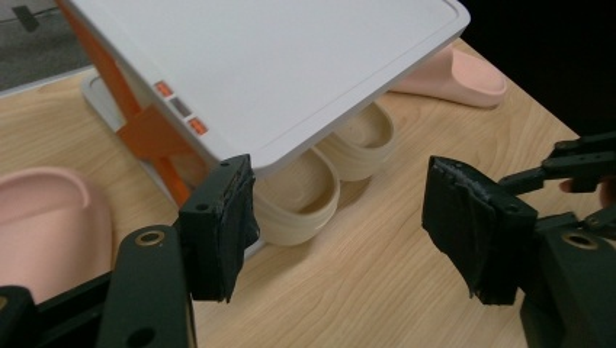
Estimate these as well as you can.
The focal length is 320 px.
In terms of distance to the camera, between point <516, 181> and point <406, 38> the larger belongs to point <516, 181>.
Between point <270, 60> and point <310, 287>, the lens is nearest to point <270, 60>.
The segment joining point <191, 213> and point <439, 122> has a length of 42.9 cm.
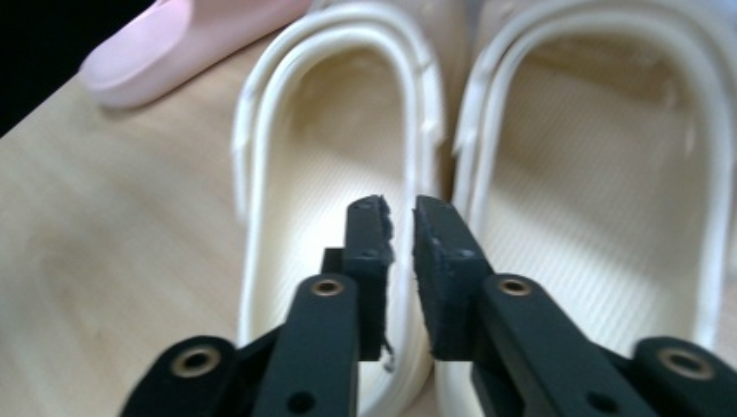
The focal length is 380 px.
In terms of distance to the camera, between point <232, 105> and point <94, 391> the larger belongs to point <232, 105>.
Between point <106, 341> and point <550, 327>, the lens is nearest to point <550, 327>.
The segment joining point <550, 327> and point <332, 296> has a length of 3.5 cm.
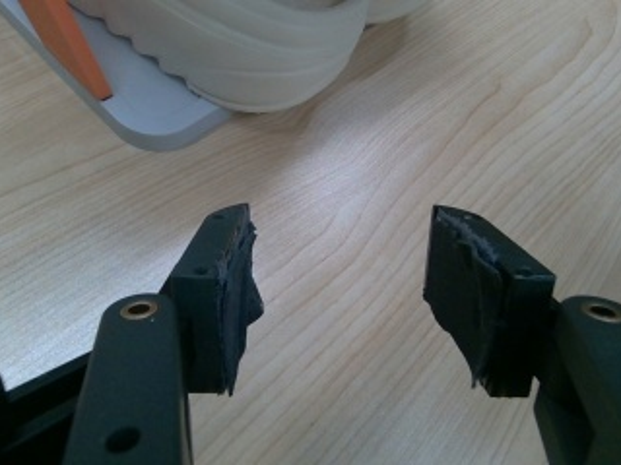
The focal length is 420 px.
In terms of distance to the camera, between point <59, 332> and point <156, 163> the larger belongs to point <156, 163>.
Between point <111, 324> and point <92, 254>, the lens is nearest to point <111, 324>.
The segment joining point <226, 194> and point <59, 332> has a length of 8.5 cm.
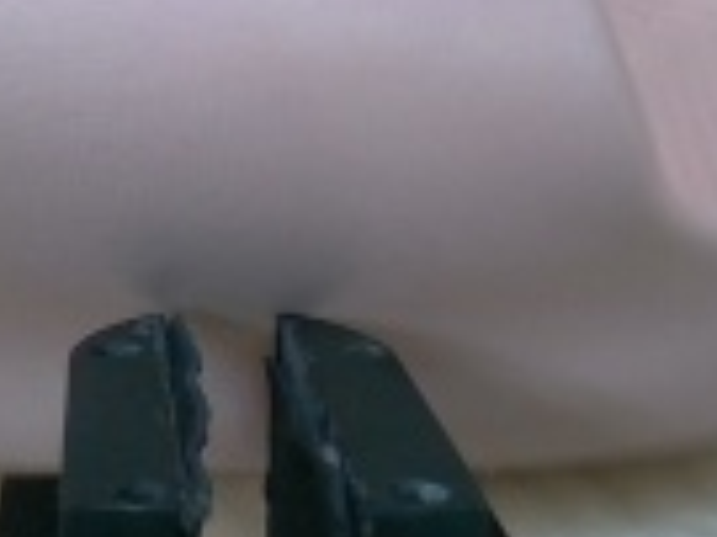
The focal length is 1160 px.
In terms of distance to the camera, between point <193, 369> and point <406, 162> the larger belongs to point <406, 162>.
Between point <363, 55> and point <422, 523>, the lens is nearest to point <422, 523>.
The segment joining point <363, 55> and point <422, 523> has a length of 5.0 cm.
